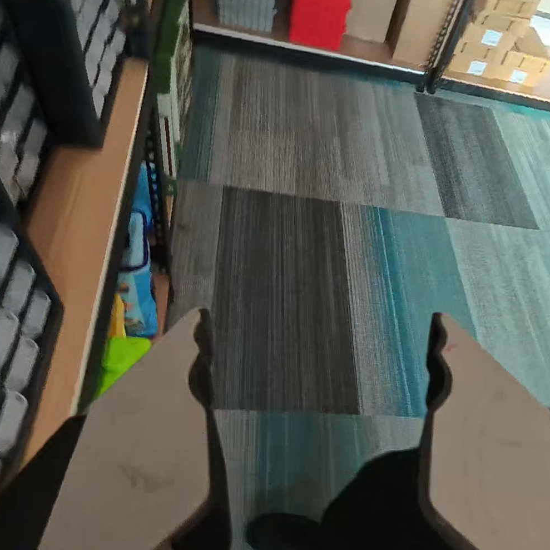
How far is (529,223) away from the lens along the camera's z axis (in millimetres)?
1959

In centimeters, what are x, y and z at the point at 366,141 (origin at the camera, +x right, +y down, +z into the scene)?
(44.1, -58.5, 215.6)

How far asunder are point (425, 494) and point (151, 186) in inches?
50.50

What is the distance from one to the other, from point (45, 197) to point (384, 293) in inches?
45.54

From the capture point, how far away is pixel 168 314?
1408 millimetres

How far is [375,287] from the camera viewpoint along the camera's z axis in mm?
1595

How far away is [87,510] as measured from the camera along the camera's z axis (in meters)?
0.069

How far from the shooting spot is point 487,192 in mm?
2055

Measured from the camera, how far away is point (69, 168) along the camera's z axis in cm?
73.0

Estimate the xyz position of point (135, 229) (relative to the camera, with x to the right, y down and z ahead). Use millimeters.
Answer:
(-304, -89, 1092)

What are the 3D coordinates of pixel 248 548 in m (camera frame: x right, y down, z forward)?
(-0.060, 0.667, 1.000)

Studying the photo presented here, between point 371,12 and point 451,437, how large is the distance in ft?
8.892

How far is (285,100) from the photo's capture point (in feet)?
7.410

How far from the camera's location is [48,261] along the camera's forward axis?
2.021 feet

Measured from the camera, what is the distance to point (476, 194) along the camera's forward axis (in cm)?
203.0
